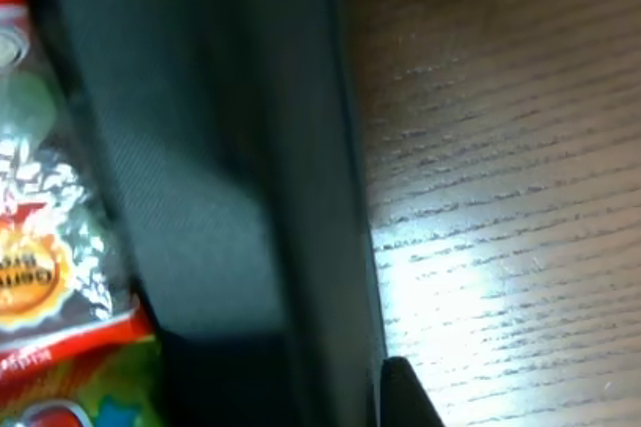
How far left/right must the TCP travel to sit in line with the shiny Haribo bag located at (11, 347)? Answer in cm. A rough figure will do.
6 cm left

